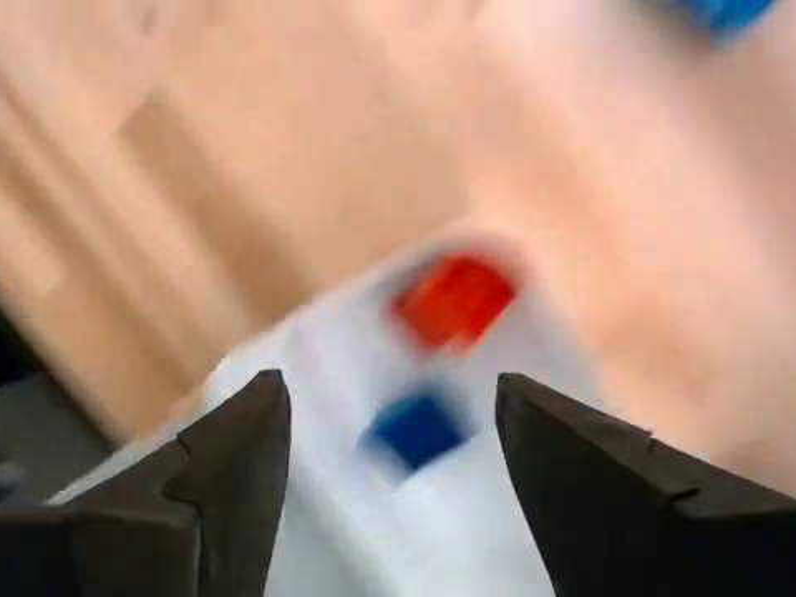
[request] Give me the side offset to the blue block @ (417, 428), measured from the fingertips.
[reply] Right by 24 millimeters.
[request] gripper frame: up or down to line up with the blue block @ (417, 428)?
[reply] Down.
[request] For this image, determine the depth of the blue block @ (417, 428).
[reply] 272 millimeters.
